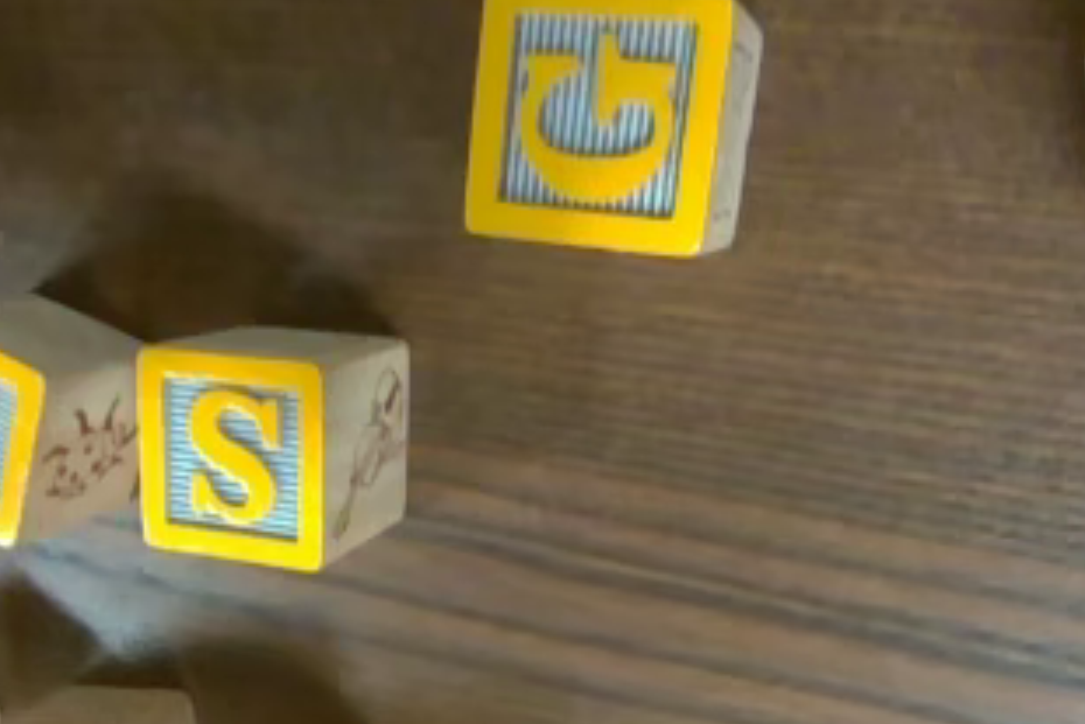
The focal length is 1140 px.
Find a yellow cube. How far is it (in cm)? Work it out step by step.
Pixel: (5, 379)
Opposite edges: (5, 302), (5, 543)
Apparent span = 543 - 302 = 241 px
Real span ≈ 4.0 cm
Depth = focal length * real span / apparent span = 1140 * 4.0 / 241 = 18.9 cm
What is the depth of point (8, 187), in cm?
20.2
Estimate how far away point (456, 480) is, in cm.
18.7
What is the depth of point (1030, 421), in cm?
15.7
